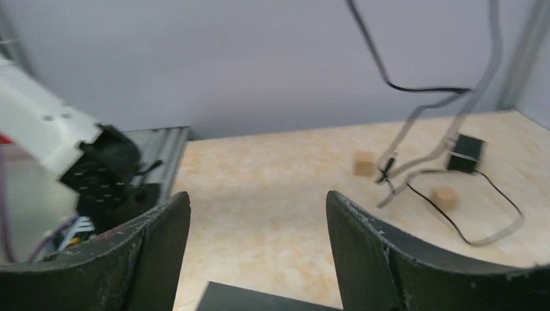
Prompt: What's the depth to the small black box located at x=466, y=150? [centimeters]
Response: 49.4 cm

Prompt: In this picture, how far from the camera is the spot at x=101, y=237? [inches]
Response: 3.5 in

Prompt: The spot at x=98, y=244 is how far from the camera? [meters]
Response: 0.082 m

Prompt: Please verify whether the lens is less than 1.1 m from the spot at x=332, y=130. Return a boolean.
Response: true

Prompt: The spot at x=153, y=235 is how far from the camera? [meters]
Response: 0.096 m

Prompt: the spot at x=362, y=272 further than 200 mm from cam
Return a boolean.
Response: false

